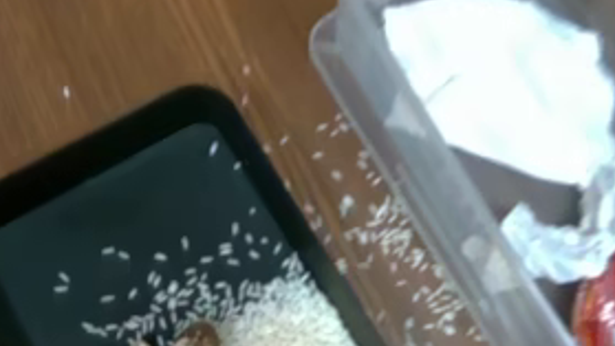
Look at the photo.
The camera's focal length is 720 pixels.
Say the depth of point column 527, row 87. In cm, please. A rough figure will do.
Around 45 cm.
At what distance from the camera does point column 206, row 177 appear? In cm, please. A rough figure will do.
Around 44 cm.
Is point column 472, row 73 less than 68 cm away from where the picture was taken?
Yes.
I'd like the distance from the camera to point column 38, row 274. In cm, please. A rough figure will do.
Around 42 cm.
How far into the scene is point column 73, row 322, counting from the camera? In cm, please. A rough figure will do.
Around 42 cm.
